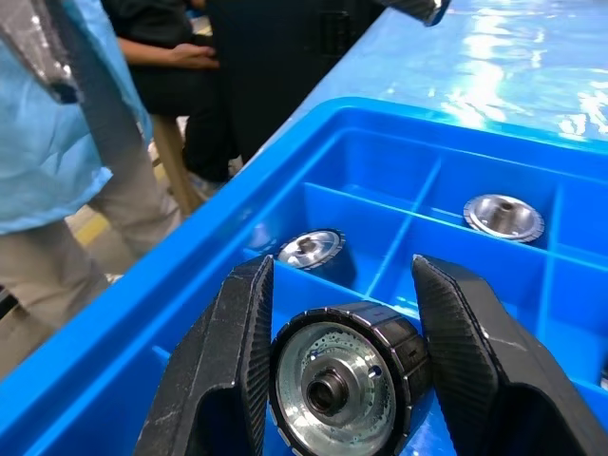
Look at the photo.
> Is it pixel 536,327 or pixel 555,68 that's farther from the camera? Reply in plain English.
Looks like pixel 555,68.
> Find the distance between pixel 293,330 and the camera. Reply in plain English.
Depth: 8.8 cm.
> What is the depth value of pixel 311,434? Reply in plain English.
Looks like 8.4 cm.
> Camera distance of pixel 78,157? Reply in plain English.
I'd estimate 56.0 cm.
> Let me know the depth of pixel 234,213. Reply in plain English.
14.5 cm from the camera.
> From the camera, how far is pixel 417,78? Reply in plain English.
It's about 36.1 cm away.
